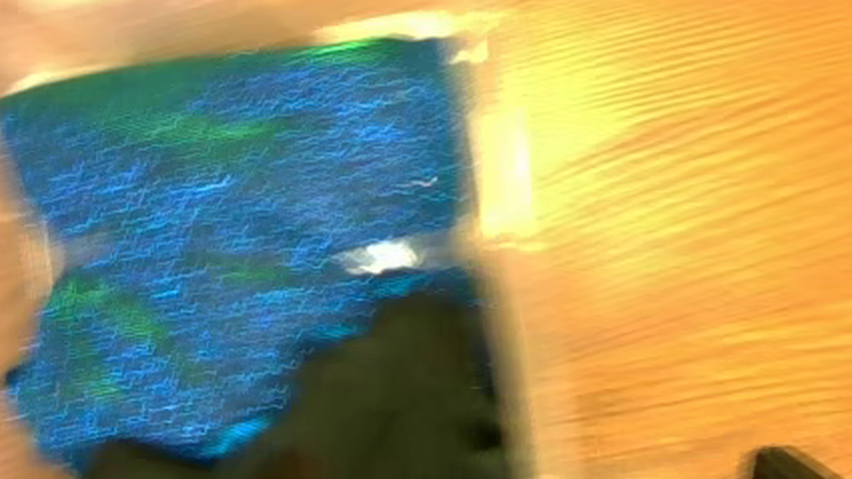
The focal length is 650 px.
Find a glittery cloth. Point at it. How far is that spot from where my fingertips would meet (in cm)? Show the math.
Where the fingertips would meet: at (524, 478), depth: about 9.5 cm
Glittery cloth: at (217, 169), depth: about 29.9 cm
Forward = object depth - fingertip depth = 29.9 - 9.5 = 20.4 cm
Right of the fingertips: about -14.2 cm
Down from the fingertips: about -6.7 cm
Total distance = sqrt(forward^2 + right^2 + down^2) = sqrt(20.4^2 + (-14.2)^2 + (-6.7)^2) = 25.7 cm
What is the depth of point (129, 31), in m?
0.356
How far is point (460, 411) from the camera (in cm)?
30.2
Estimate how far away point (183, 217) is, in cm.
29.8
